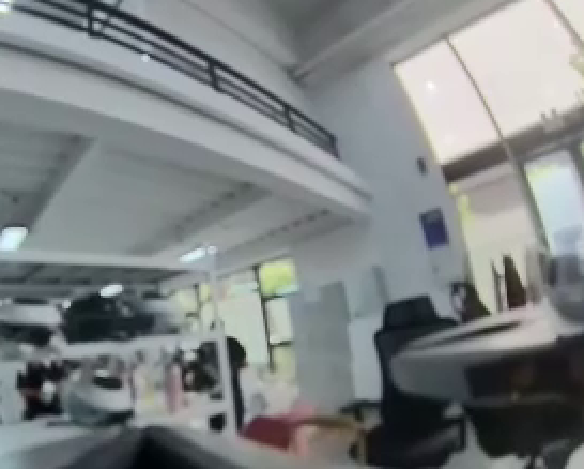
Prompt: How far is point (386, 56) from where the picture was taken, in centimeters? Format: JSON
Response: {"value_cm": 399}

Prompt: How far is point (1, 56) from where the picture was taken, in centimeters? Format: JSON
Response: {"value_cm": 102}

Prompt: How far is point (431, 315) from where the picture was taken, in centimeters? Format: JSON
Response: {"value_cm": 176}

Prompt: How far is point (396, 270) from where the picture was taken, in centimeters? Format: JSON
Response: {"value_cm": 371}

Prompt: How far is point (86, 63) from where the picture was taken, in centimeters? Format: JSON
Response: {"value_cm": 140}

